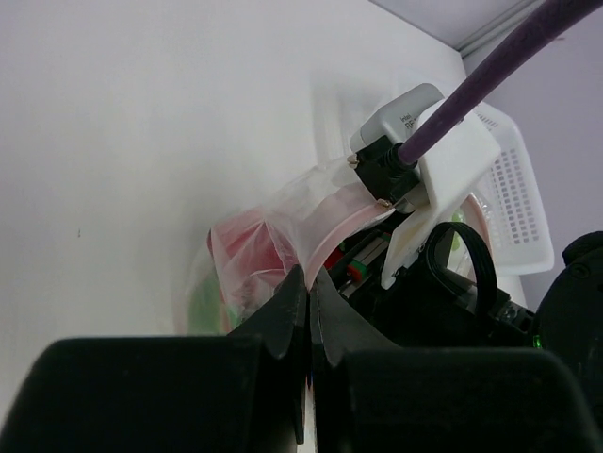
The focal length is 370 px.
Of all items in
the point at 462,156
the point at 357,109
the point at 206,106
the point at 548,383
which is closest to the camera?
the point at 548,383

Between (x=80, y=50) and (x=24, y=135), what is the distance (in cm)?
9.8

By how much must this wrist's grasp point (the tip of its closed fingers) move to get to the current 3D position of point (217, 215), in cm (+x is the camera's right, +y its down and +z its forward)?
(-8.9, -3.0, 21.5)

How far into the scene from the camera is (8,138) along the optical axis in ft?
0.906

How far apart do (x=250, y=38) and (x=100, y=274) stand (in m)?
0.331

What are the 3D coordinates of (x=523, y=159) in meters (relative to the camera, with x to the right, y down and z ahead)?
(0.370, -0.114, 0.622)

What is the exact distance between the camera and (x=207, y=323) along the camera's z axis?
0.331 meters

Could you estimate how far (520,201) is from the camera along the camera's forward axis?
62.8cm

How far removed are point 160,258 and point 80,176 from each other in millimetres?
92

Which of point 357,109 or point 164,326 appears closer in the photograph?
point 164,326

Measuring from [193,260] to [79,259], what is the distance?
91mm

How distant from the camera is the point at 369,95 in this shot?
57.4 centimetres

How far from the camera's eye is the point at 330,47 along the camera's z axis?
0.547 meters

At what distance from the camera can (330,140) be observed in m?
0.491

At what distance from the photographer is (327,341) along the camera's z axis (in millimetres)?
75

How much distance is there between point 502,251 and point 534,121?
12.08 inches

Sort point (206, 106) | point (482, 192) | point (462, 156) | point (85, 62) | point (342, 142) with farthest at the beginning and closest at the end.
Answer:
point (482, 192) > point (342, 142) > point (206, 106) > point (85, 62) > point (462, 156)

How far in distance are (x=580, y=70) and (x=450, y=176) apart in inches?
29.98

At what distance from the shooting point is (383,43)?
64.4 centimetres

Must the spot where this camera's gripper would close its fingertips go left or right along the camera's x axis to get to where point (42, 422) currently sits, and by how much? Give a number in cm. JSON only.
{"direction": "left", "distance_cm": 2.3}

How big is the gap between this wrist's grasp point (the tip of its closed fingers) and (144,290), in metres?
0.210

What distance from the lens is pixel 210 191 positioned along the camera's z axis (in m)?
0.366

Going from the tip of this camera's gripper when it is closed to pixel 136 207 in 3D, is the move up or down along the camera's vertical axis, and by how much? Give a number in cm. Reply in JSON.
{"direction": "up", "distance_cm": 3.7}

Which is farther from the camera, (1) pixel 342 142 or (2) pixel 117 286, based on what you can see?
(1) pixel 342 142

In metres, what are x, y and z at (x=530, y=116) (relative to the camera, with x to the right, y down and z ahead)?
(0.459, -0.226, 0.745)

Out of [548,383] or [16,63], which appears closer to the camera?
[548,383]

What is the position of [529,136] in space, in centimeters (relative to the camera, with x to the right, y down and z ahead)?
(45.8, -18.6, 74.6)
